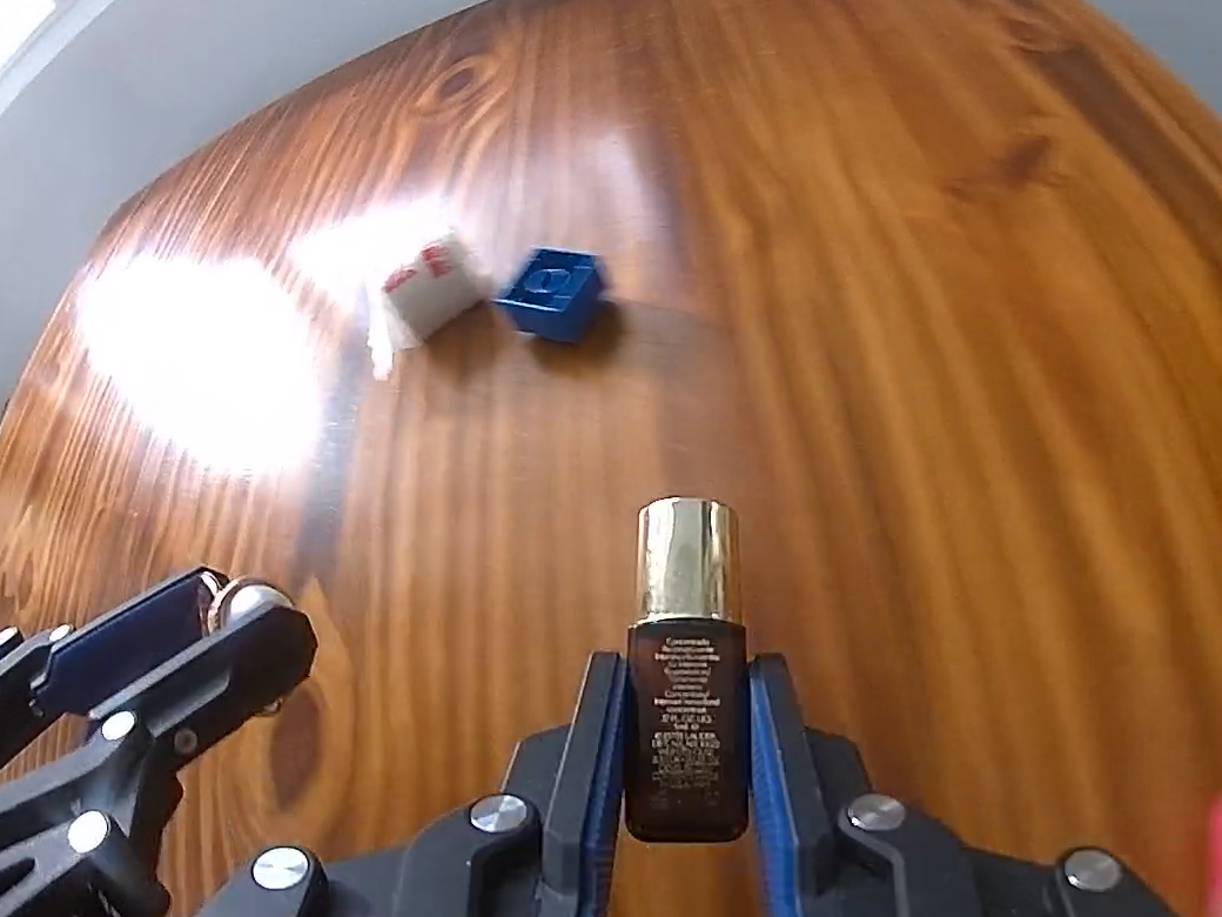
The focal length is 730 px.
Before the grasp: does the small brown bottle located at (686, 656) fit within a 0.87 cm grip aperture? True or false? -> false
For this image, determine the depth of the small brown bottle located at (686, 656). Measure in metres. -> 0.113 m
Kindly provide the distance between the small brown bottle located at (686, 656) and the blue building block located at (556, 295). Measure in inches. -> 7.7 in
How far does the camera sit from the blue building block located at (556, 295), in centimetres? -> 27.1 cm
